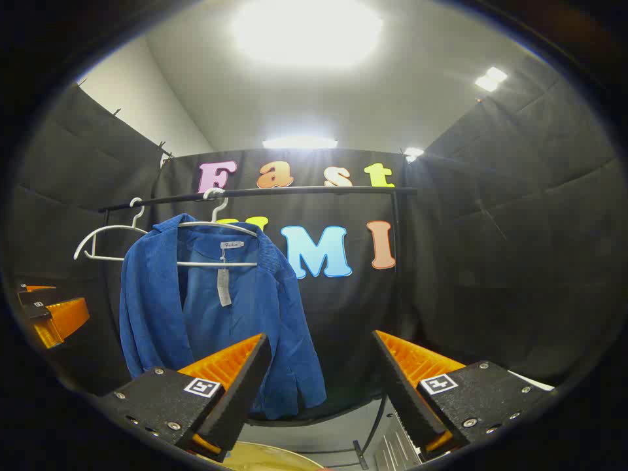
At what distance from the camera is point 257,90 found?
1.857 m

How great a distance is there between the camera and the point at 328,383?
2.637 feet

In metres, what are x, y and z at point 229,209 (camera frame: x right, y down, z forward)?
(-0.476, -0.166, 1.107)

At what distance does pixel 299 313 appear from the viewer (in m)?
0.503

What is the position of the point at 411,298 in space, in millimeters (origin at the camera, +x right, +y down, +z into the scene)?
(513, 377, 981)

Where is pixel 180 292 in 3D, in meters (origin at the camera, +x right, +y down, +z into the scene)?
(-0.270, 0.128, 0.346)

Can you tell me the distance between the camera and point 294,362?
1.597ft

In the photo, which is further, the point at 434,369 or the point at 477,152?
the point at 477,152

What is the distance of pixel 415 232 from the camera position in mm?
1053

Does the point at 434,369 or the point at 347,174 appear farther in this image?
the point at 347,174

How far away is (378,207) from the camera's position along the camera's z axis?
3.778 ft

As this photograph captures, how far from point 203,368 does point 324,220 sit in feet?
3.433

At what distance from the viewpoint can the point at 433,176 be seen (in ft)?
3.217

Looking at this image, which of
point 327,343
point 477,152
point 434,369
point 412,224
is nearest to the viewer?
point 434,369

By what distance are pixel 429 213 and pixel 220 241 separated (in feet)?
3.298

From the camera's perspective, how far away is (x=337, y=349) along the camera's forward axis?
87.2cm

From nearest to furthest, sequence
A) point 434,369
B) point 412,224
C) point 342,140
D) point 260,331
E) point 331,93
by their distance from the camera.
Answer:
1. point 434,369
2. point 260,331
3. point 412,224
4. point 331,93
5. point 342,140

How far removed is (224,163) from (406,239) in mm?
1240

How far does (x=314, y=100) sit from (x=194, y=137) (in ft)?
6.017

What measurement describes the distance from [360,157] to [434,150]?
51.3 cm

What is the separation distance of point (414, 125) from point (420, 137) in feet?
1.104

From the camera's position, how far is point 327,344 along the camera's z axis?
873 mm

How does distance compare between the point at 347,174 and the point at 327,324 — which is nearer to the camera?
the point at 327,324
